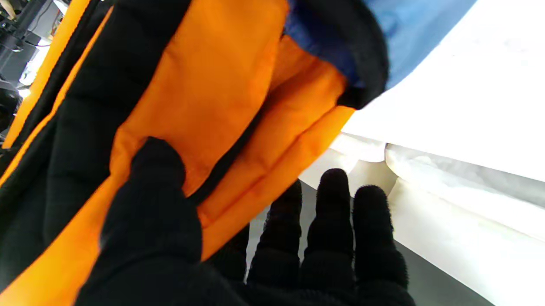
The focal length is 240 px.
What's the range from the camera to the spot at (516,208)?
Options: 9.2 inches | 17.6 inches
17.6 inches
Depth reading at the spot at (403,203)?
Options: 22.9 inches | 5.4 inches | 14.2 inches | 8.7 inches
22.9 inches
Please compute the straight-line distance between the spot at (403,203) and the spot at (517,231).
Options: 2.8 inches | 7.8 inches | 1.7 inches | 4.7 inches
7.8 inches
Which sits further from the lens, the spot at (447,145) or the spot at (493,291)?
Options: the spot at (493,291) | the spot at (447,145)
the spot at (493,291)
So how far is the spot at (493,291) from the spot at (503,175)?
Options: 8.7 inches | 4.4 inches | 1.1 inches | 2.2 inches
8.7 inches
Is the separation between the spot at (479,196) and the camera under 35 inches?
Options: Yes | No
Yes
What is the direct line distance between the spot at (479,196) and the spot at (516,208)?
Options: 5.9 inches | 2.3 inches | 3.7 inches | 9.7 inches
2.3 inches
